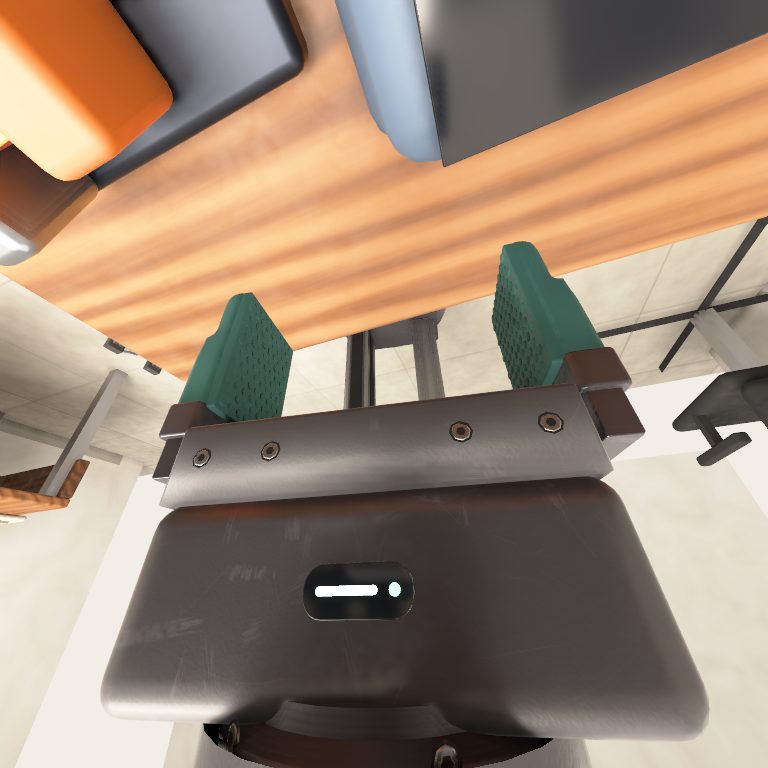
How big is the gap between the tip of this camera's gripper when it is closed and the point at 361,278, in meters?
0.272

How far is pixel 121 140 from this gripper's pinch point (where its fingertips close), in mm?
178

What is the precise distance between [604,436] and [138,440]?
130.33 inches

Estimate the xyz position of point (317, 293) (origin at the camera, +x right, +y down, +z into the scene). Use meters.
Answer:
(-0.088, -0.120, 0.396)

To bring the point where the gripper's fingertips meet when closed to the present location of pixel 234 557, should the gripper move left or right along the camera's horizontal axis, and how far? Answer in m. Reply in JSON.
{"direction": "left", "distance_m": 0.027}

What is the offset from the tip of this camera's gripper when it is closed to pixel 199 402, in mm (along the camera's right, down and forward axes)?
(-53, 38, -38)

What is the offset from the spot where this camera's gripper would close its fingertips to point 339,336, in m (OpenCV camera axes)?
(-0.067, -0.041, 0.339)

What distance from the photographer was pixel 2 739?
6.156 ft

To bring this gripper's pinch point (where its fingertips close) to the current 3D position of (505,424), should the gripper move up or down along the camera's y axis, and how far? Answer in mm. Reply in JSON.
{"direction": "down", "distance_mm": 41}

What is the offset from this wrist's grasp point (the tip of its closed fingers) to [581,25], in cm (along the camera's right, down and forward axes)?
(8.9, -12.5, 0.5)

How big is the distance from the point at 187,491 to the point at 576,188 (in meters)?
0.394

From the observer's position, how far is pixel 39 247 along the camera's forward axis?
20.9 centimetres

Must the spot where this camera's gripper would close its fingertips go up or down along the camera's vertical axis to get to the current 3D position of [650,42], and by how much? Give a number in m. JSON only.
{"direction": "up", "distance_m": 0.123}

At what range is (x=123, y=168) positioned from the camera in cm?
24.9

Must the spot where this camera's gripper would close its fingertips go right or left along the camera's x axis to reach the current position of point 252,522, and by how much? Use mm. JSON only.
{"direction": "left", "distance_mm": 25}

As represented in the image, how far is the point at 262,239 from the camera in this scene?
333 millimetres

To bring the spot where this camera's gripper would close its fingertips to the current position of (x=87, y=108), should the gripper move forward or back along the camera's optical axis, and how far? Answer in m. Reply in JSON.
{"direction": "forward", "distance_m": 0.021}

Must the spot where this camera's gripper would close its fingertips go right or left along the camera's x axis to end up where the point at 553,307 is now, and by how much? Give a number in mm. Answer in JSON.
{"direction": "right", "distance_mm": 49}

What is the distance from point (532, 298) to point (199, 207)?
1.148 feet

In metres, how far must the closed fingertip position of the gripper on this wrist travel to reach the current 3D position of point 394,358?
1.584
